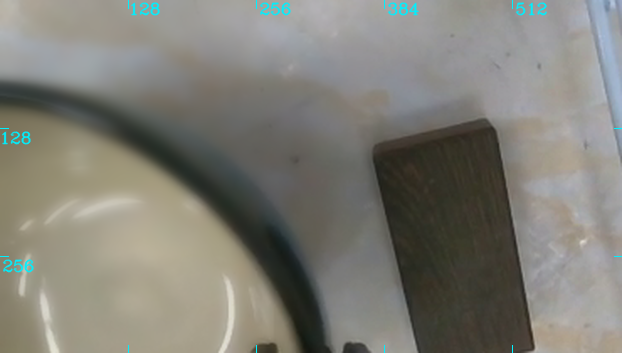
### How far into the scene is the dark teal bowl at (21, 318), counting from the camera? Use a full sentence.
The distance between the lens and the dark teal bowl at (21, 318) is 183 millimeters.

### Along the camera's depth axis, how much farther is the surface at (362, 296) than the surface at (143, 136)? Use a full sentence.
Relative to the camera, the surface at (362, 296) is deeper than the surface at (143, 136) by 77 millimeters.

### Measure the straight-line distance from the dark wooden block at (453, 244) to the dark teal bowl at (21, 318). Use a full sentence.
The dark wooden block at (453, 244) and the dark teal bowl at (21, 318) sit about 110 millimeters from each other.

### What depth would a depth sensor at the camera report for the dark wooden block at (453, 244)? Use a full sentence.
The z-distance from the camera to the dark wooden block at (453, 244) is 178 millimeters.

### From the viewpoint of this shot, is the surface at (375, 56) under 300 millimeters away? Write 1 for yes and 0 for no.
1

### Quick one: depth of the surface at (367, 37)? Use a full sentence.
The distance between the lens and the surface at (367, 37) is 182 millimeters.

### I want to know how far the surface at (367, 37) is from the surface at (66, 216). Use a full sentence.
The distance of the surface at (367, 37) from the surface at (66, 216) is about 85 millimeters.

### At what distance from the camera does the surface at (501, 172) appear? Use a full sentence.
Seen from the camera, the surface at (501, 172) lies at a depth of 172 millimeters.

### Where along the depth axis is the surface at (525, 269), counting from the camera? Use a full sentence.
The photo places the surface at (525, 269) at a depth of 191 millimeters.

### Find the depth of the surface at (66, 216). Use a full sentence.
The distance between the lens and the surface at (66, 216) is 179 millimeters.

